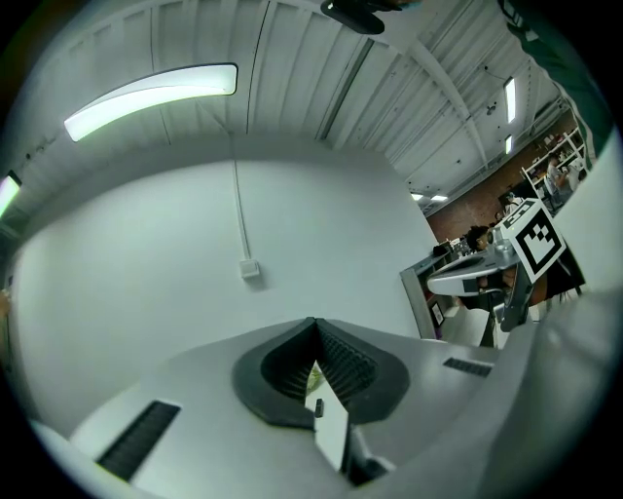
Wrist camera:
Camera distance of the spot at (322, 191)? -> ~1058 mm.
Which one's nearer, the spot at (356, 232) or the spot at (334, 174)? -> The spot at (356, 232).
What's the front-to-back distance from the spot at (257, 270) to the spot at (421, 205), relative to the camera? -> ~2948 mm.
